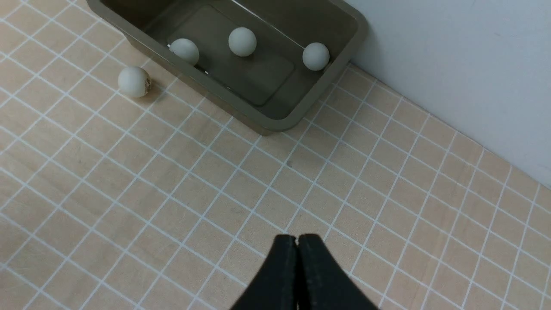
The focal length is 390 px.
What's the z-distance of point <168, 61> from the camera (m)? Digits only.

0.447

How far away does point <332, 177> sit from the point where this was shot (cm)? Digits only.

53.0

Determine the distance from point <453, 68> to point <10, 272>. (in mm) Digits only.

581

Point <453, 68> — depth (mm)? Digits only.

520

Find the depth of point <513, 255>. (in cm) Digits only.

53.4

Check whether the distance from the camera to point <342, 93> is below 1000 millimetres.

yes

